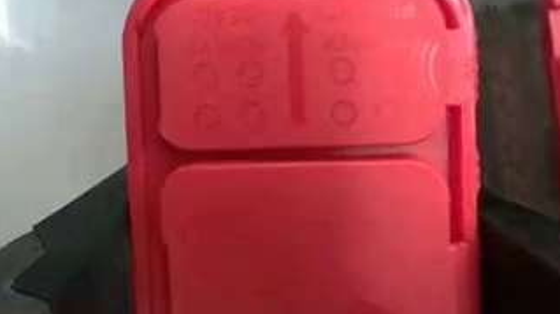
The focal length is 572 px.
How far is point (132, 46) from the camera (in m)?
0.076
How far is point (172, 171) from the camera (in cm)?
7.5
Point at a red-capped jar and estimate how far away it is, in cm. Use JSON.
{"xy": [301, 188], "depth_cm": 7.3}
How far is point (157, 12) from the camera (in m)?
0.076
